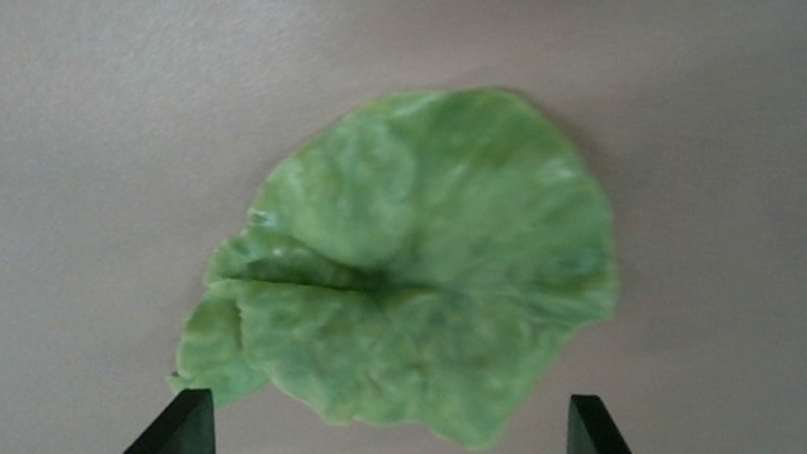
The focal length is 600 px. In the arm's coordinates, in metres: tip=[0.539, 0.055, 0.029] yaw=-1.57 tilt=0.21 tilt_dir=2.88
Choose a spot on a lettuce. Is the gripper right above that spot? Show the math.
Lettuce: at (412, 283)
Spot straight below the gripper: (401, 376)
Gap right in the picture ≈ 0.003 m
Gap up in the picture ≈ 0.029 m
Picture right, in the arm's axes = (cos(yaw), sin(yaw)) = (cos(-1.57), sin(-1.57)) = (0.001, -1.000)
Picture up, in the arm's axes = (-sin(yaw), cos(yaw)) = (1.000, 0.001)
Move = gap right · picture right + gap up · picture up = 0.003 · (0.001, -1.000) + 0.029 · (1.000, 0.001) = (0.029, -0.003) m
Goal = tip + move = (0.539, 0.055) + (0.029, -0.003) = (0.568, 0.052) m
Distance to move = √(0.029² + (-0.003)²) = 0.029 m
Lined up (within 0.02 m)? 0.029 ≥ 0.02, so no
